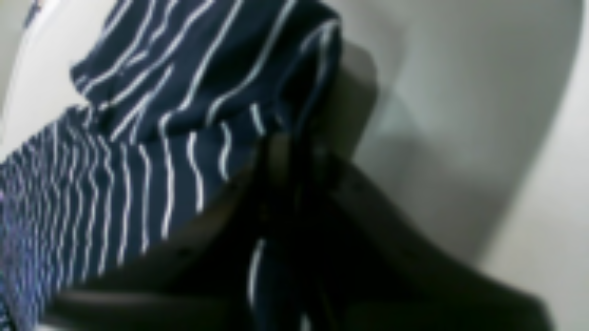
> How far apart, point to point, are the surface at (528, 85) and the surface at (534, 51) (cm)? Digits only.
1.1
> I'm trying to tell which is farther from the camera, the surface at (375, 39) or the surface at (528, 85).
surface at (375, 39)
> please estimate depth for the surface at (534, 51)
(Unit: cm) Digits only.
7.9
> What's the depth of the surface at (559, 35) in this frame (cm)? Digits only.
7.7
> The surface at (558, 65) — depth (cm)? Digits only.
7.6
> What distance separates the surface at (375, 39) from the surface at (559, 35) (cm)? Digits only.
5.7
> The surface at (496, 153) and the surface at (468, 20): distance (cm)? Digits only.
4.8
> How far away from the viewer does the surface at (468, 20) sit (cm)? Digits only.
8.8
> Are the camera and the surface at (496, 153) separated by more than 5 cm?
Yep.
